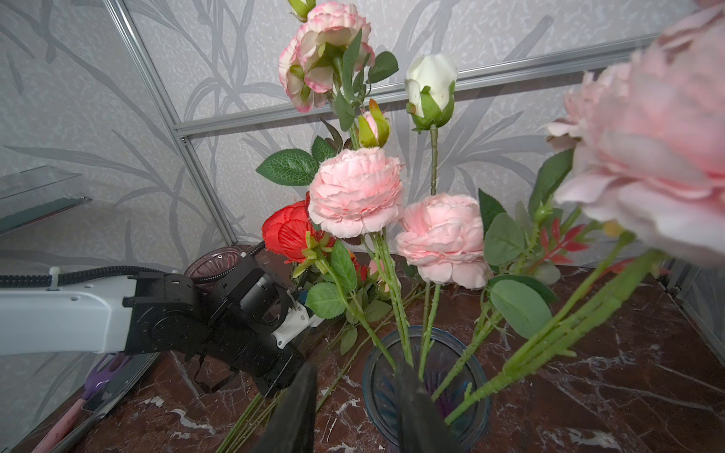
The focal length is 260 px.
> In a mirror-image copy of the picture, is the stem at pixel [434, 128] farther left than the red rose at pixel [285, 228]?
Yes.
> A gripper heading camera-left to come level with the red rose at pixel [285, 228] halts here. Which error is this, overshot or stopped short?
Stopped short.
